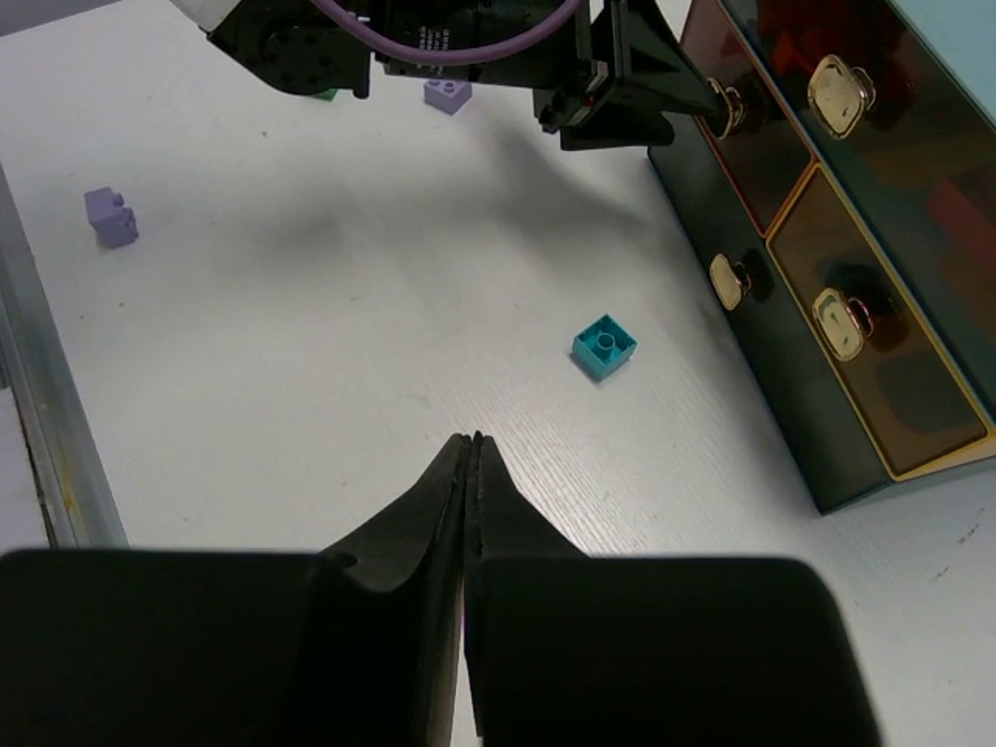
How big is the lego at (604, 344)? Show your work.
True size ≈ 4.0 cm
Opposite edges: (582, 367), (622, 328)
Size in the image = √((622 − 582)² + (367 − 328)²) = 56 px
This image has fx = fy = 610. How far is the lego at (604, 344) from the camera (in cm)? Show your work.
Distance = focal length × true size ÷ size in the image = 610 × 4.0 ÷ 56 = 43.6 cm
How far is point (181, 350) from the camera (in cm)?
44.2
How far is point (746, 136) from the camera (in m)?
0.381
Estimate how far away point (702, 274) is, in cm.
48.0
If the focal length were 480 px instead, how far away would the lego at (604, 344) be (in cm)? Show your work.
Distance = focal length × true size ÷ size in the image = 480 × 4.0 ÷ 56 = 34.3 cm
